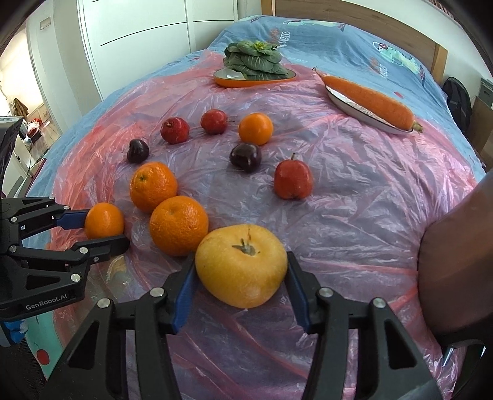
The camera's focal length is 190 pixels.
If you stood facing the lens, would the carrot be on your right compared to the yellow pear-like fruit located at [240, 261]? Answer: No.
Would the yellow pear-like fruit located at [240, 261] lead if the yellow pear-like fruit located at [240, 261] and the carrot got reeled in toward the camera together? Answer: Yes.
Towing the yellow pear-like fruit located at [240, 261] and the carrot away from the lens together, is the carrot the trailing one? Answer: No.
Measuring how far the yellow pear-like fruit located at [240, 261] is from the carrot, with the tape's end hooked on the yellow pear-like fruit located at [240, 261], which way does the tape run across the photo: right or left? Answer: Right.
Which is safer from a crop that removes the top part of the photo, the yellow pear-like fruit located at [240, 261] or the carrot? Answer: The yellow pear-like fruit.
